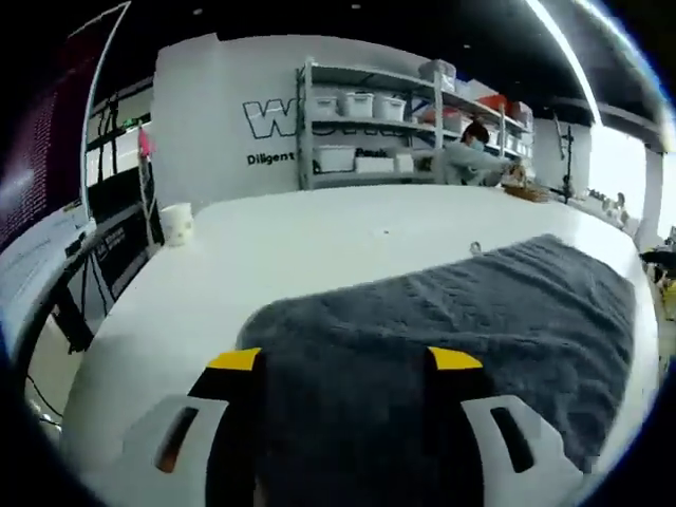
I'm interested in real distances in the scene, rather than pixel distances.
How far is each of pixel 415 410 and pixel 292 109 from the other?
271.4 centimetres

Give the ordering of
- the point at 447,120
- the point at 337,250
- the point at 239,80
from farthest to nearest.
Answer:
the point at 447,120
the point at 239,80
the point at 337,250

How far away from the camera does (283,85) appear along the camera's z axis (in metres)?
1.955

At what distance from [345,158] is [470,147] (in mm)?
1270

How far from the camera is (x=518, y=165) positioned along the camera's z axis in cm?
96.9

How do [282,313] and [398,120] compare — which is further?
[398,120]

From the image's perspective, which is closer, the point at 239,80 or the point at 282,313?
the point at 282,313

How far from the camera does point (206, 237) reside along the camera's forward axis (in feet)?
1.484

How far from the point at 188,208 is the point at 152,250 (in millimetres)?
2199

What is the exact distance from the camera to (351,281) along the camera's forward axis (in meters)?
0.275

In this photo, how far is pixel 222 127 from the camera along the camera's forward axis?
6.241 ft

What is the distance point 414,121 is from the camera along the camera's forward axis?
7.527ft

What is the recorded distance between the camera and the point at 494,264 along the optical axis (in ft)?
0.936

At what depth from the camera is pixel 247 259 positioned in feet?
1.115

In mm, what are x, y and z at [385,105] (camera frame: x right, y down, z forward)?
(425, -1469, 1852)

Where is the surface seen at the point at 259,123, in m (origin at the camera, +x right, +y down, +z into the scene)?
(-0.918, -1.437, 2.061)

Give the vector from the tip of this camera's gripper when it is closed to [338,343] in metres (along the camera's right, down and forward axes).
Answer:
(-0.001, 0.025, 0.051)

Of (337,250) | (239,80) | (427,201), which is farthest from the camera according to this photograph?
(239,80)

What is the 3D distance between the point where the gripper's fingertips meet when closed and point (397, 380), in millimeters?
61

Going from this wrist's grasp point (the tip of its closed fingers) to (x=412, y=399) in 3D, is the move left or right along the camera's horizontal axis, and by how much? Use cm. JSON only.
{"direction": "right", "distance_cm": 5.0}

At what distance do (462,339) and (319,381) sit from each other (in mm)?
126

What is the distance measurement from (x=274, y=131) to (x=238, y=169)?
58.4 centimetres

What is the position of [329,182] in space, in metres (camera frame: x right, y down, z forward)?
(-0.152, -0.811, 2.486)

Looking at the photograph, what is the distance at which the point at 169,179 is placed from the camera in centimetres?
181.9

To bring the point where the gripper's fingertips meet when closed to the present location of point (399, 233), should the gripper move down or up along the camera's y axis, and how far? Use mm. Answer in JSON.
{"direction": "up", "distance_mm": 88}

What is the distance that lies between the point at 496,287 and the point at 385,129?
285.8 cm
